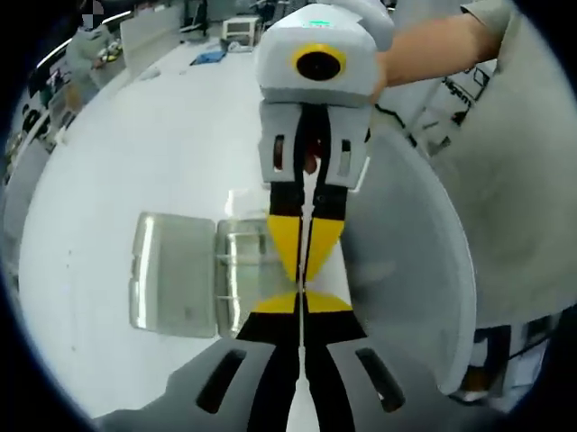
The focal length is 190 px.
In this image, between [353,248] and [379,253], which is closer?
[379,253]

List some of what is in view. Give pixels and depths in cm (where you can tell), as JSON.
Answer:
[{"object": "white worktop", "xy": [135, 153]}, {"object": "thin clear divider", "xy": [254, 294]}, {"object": "white table", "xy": [162, 153], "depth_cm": 34.4}, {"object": "open clear case", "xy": [176, 274]}]

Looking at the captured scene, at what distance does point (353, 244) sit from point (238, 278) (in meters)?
0.207

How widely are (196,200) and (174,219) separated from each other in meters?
0.083

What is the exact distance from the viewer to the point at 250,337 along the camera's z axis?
6.0 cm

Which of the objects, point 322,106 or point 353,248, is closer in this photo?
point 322,106

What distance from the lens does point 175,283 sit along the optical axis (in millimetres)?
201

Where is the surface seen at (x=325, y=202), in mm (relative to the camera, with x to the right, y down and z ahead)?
(18, -4, 120)

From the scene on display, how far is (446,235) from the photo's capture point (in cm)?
20.7

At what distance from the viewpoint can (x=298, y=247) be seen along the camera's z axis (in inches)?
4.87

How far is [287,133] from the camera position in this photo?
12.2 centimetres

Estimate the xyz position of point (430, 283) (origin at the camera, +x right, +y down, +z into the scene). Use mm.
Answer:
(192, 107, 210)

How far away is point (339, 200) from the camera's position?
12.0 centimetres

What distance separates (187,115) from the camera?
417 millimetres

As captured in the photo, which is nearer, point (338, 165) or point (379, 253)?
point (338, 165)

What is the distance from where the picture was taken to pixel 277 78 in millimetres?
90

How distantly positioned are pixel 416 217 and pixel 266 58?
11.09 inches

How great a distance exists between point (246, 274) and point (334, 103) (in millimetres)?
251
